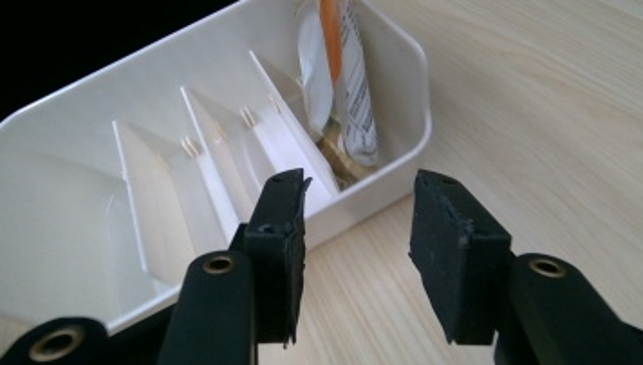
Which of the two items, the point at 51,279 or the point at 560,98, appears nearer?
the point at 51,279

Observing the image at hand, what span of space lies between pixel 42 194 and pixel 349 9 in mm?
224

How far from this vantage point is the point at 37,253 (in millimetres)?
225

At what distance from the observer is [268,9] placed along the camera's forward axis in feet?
0.83

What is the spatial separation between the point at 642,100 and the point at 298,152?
22.9 cm

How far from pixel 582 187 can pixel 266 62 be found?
0.22m

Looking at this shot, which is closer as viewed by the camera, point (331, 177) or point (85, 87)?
point (331, 177)

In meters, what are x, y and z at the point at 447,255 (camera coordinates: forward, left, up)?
(0.081, -0.026, -0.015)

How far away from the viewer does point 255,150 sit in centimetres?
29.9

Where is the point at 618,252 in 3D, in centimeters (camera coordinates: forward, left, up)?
(20.4, -15.5, -3.6)

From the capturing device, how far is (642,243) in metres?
0.20

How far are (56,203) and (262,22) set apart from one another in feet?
0.60

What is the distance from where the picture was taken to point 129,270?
268mm

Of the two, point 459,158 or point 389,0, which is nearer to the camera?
point 459,158

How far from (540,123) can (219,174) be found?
222mm

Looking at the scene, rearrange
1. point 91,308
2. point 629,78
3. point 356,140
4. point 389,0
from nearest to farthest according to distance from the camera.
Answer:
1. point 356,140
2. point 91,308
3. point 629,78
4. point 389,0

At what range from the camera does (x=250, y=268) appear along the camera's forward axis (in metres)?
0.07

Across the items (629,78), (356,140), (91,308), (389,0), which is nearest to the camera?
(356,140)

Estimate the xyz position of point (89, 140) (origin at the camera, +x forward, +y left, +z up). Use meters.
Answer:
(0.272, 0.162, 0.030)

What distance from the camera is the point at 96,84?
24.7 centimetres

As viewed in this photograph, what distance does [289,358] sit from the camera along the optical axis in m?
0.21

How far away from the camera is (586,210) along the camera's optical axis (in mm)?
220

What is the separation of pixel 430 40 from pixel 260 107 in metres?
0.15
